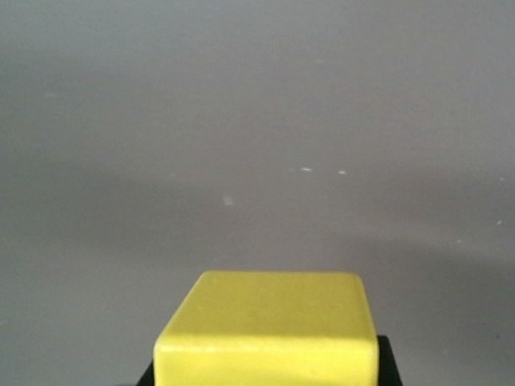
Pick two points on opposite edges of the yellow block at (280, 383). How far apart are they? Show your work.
True span: about 5.0 cm
Edge pixels: (156, 383), (376, 383)
Span in the image = 376 - 156 = 220 px
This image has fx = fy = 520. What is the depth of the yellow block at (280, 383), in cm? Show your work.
Distance = focal length * true span / span in the image = 520 * 5.0 / 220 = 11.8 cm
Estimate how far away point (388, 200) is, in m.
0.315
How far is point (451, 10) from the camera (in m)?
0.288
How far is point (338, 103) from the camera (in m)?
0.305
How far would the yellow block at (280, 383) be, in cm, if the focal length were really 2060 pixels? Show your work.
Distance = focal length * true span / span in the image = 2060 * 5.0 / 220 = 46.8 cm
